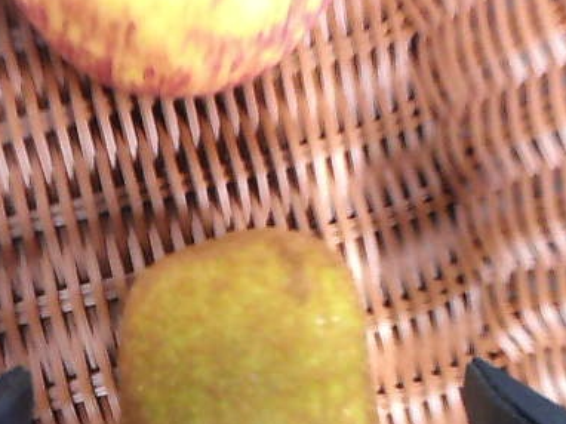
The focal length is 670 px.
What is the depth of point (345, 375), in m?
0.122
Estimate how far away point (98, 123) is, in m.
0.165
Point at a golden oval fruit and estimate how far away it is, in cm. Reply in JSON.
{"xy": [249, 405], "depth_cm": 11.7}
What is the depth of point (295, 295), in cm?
12.1
